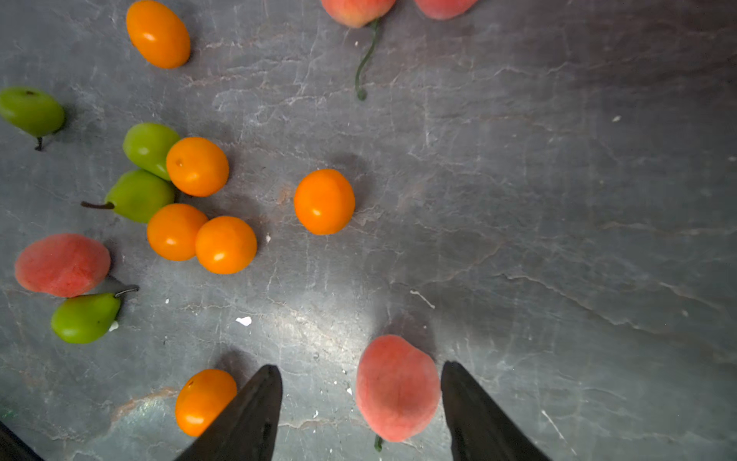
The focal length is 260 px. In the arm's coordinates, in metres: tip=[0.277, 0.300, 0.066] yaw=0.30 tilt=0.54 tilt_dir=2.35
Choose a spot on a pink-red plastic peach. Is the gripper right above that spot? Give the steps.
Pink-red plastic peach: pixel (397, 389)
Going straight down, the gripper lands at: (378, 333)
Offset right in the picture ≈ 0.012 m
Offset up in the picture ≈ -0.014 m
Picture right, in the arm's axes = (cos(yaw), sin(yaw)) = (cos(0.30), sin(0.30)) = (0.955, 0.296)
Picture up, in the arm's axes = (-sin(yaw), cos(yaw)) = (-0.296, 0.955)
Move = offset right · picture right + offset up · picture up = 0.012 · (0.955, 0.296) + (-0.014) · (-0.296, 0.955) = (0.016, -0.010) m
Target = tip + move = (0.277, 0.300) + (0.016, -0.010) = (0.293, 0.290) m
Length of the move = √(0.016² + (-0.010)²) = 0.019 m
Lined up (within 0.02 m)? 0.019 < 0.02, so yes
